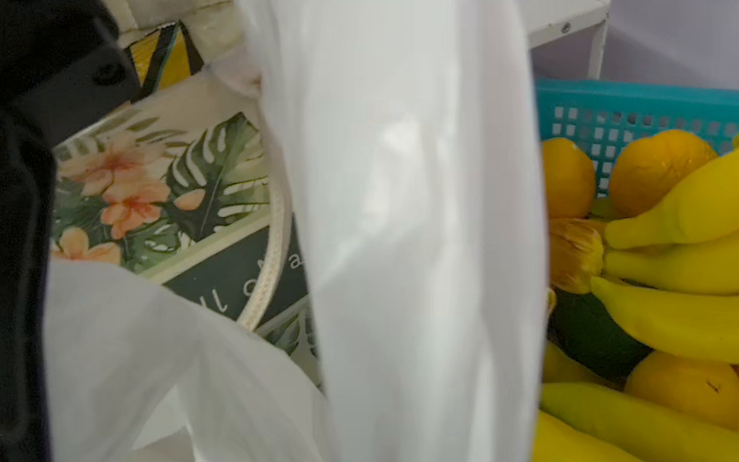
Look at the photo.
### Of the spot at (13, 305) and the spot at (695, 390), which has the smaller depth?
The closer one is the spot at (13, 305).

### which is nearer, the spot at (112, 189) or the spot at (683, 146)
The spot at (112, 189), I think.

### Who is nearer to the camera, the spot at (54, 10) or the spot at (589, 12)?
The spot at (54, 10).

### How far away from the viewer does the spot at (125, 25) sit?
I'd estimate 12.2 inches.

